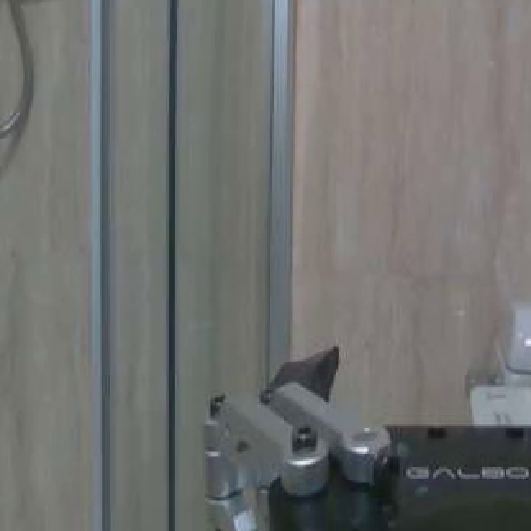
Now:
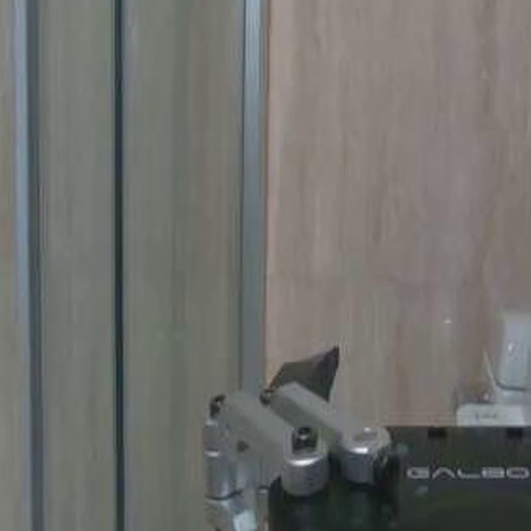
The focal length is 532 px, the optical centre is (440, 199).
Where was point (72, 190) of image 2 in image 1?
[137, 182]
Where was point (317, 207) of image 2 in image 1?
[339, 204]
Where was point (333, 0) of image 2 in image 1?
[355, 11]
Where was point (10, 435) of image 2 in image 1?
[56, 414]
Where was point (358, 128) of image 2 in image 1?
[377, 131]
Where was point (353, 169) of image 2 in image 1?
[373, 169]
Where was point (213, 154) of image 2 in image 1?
[246, 154]
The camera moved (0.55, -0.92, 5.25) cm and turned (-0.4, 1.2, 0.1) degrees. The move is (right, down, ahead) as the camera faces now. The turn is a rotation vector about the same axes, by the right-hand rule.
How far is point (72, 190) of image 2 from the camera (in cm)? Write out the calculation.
Match in image 1: (137, 182)
Lens distortion: small
Corrected for the turn = (137, 182) rotated by (0.4, -1.2, -0.1) degrees = (122, 179)
Parallax in x = 122 − 72 = 50 px
Pixels from centre = 122 − 440 = -318 px
Depth = (focal length × move right − pixels from centre × move ahead) / parallax = (532 × 0.55 − (-318) × 5.25) / 50 = (292.6 − (-1669.5)) / 50 = 1962.1 / 50 = 39.2 cm
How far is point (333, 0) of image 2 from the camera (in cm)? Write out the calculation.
Match in image 1: (355, 11)
Lens distortion: small, but non-square pixels can throw off triangulation
Depth by eye ≈ 82.7 cm
